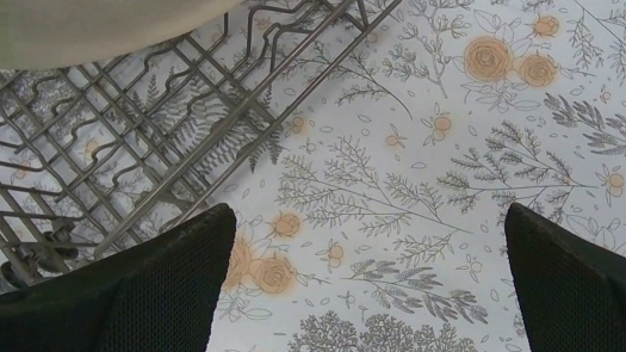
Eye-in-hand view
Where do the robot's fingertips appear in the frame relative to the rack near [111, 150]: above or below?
below

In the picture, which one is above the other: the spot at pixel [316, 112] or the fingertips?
the spot at pixel [316, 112]

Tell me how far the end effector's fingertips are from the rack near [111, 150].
0.311 metres

